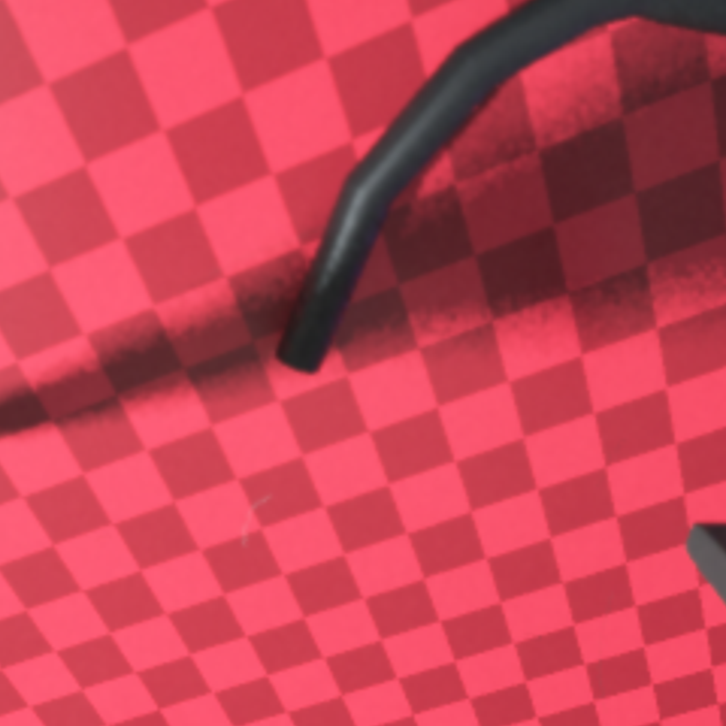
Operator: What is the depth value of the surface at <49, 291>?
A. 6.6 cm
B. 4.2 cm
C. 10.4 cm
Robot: C
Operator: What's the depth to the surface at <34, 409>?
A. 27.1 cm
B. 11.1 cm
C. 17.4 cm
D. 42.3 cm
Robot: B
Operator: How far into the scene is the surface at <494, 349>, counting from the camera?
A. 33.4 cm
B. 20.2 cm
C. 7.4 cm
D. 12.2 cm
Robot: D
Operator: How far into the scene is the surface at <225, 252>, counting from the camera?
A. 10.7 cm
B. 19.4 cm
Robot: A
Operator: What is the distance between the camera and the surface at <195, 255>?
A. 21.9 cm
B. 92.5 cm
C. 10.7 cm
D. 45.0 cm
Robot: C
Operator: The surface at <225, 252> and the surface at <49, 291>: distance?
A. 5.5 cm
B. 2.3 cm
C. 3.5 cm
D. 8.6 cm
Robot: B
